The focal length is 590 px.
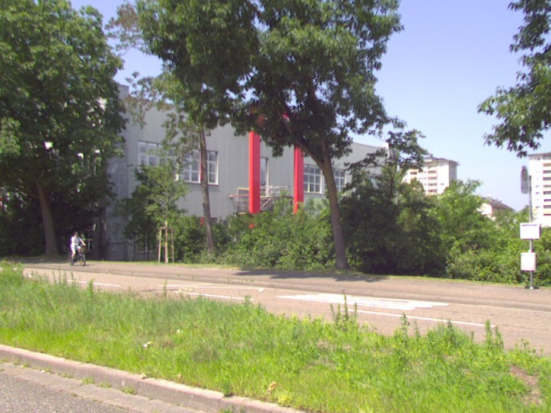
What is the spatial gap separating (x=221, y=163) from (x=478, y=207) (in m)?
30.2

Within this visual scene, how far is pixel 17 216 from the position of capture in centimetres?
4289

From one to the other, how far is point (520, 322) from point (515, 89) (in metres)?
8.91

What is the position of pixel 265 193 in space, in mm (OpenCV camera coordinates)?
(-965, -1291, 59843)

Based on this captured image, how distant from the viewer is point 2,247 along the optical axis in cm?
4250

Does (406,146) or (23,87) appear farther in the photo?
(23,87)

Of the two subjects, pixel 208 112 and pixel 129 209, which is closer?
pixel 208 112

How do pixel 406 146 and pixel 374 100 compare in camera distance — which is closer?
pixel 374 100

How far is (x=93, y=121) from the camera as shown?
128ft

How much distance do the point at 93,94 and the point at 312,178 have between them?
2766 cm

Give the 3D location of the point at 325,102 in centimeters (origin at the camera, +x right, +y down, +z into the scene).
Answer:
(179, -360, 2106)

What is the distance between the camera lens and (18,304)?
28.8 feet

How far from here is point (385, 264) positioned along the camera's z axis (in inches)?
968

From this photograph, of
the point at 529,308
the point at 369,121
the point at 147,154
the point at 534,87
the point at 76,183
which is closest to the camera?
the point at 529,308

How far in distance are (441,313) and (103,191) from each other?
99.9 ft

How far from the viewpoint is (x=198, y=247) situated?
127 ft

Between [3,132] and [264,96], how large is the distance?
1806 centimetres

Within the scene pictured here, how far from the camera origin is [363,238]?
2438cm

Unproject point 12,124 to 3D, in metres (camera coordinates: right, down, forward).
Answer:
(-13.78, -4.17, 31.69)

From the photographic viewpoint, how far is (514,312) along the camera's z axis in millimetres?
12461

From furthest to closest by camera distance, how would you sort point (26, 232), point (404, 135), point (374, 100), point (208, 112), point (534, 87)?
point (26, 232), point (404, 135), point (208, 112), point (374, 100), point (534, 87)

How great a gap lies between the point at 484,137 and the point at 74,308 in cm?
1350

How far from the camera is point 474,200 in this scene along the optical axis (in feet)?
97.3
